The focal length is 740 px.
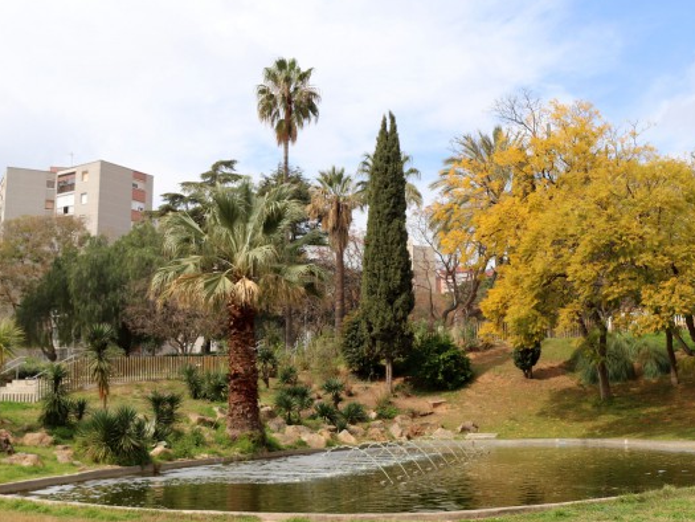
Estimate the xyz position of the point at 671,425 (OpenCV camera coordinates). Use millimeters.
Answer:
(12612, 6412, 27896)

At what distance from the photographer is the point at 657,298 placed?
23.8 m

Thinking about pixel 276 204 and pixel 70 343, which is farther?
pixel 70 343

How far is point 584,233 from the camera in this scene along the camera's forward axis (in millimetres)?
25337

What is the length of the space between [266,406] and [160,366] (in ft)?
34.3

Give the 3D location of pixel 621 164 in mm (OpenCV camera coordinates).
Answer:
(10060, -3526, 26570)

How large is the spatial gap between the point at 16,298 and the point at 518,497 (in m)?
55.1

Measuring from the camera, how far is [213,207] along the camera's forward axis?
78.4ft

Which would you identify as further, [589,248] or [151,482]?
[589,248]

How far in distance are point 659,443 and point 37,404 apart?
22573mm

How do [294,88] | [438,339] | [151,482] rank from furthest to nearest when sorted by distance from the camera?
[294,88] > [438,339] > [151,482]

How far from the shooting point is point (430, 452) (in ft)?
81.7

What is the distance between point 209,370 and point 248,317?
13.7m

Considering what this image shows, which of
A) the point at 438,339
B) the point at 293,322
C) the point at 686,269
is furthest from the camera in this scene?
the point at 293,322

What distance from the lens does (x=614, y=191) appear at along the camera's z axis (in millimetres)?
25700

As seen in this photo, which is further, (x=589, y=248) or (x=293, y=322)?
(x=293, y=322)

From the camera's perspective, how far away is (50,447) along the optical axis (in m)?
21.4

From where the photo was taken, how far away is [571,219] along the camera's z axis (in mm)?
25759

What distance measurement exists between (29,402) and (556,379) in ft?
79.6

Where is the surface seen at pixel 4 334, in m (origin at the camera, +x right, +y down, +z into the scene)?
(-10.16, 2.19, 22.66)

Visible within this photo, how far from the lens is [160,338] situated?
52.3m

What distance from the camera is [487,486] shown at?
609 inches

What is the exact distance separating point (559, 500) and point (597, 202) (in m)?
15.5
